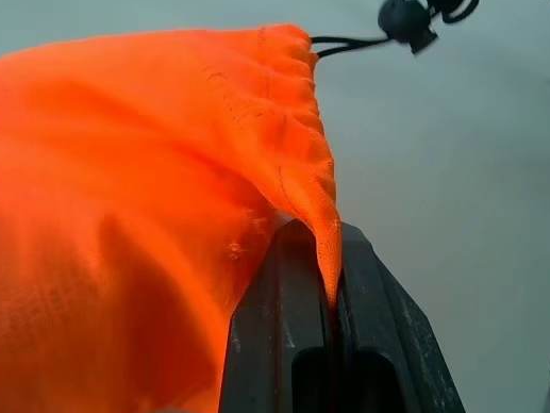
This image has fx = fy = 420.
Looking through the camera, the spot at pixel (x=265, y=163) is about 86 millimetres away.
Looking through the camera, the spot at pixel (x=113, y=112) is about 118 millimetres away.
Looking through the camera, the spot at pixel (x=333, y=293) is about 69 millimetres away.
